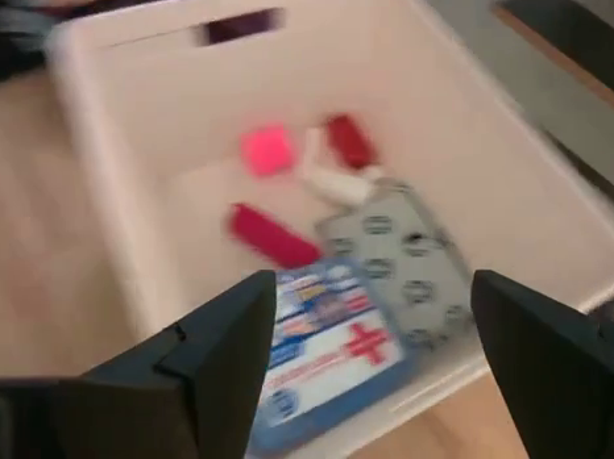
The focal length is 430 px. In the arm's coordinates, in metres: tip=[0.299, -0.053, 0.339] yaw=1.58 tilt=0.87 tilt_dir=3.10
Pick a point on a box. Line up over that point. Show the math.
Box: pixel (169, 90)
Where the gripper would land: (333, 417)
Gap right in the image ≈ -0.167 m
Gap up in the image ≈ 0.273 m
Image right, in the arm's axes = (cos(yaw), sin(yaw)) = (cos(1.58), sin(1.58)) = (-0.009, 1.000)
Image up, in the arm's axes = (-sin(yaw), cos(yaw)) = (-1.000, -0.009)
Move = gap right · image right + gap up · image up = -0.167 · (-0.009, 1.000) + 0.273 · (-1.000, -0.009) = (-0.271, -0.169) m
Goal = tip + move = (0.299, -0.053) + (-0.271, -0.169) = (0.028, -0.222) m
Distance to move = √((-0.271)² + (-0.169)²) = 0.319 m
Lined up before the move (within 0.02 m)? 0.319 ≥ 0.02, so no
